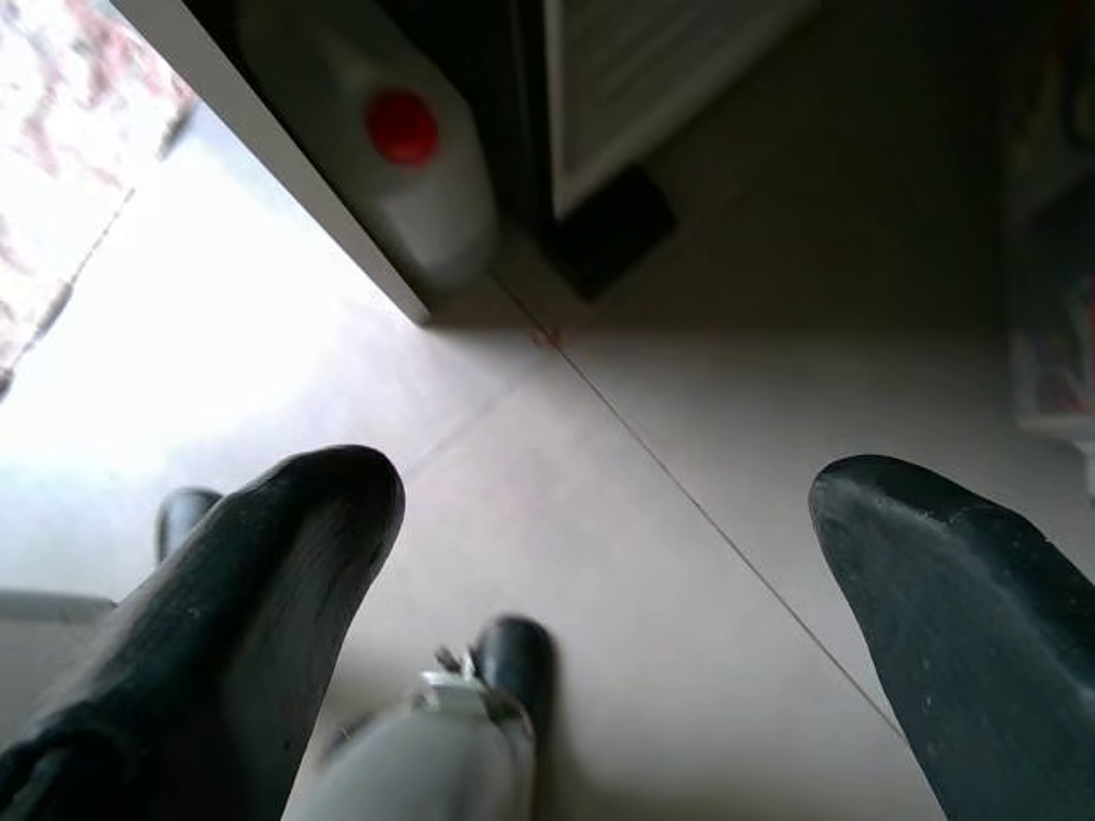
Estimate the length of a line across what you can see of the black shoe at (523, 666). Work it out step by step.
Physical size ~ 9.2 cm
Edges: (489, 623), (553, 704)
Size in pixels = sqrt((553 - 489)**2 + (704 - 623)**2) = 103 px
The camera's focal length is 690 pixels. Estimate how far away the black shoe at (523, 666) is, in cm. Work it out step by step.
Depth = focal length * physical size / size in pixels = 690 * 9.2 / 103 = 61.6 cm
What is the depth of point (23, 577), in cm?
66.8
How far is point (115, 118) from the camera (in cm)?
71.3
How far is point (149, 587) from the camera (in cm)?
6.2
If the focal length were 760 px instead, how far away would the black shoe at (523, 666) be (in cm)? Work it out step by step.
Depth = focal length * physical size / size in pixels = 760 * 9.2 / 103 = 67.9 cm
